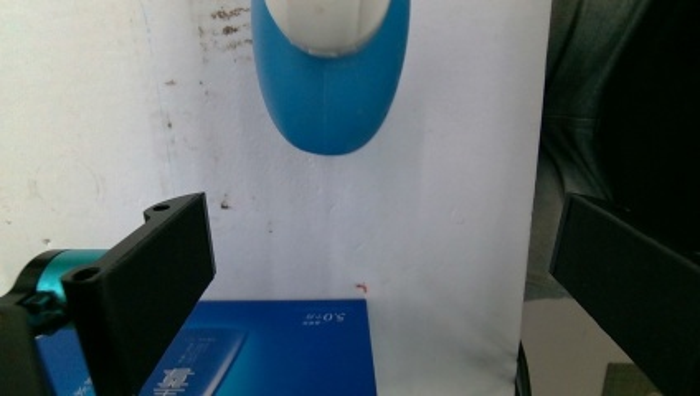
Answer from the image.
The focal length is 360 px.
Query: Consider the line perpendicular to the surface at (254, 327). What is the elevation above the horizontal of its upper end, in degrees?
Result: Roughly 0°.
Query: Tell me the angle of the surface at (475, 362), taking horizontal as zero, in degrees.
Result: Roughly 0°.
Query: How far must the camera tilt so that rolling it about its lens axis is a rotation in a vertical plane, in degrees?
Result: Roughly 77°.
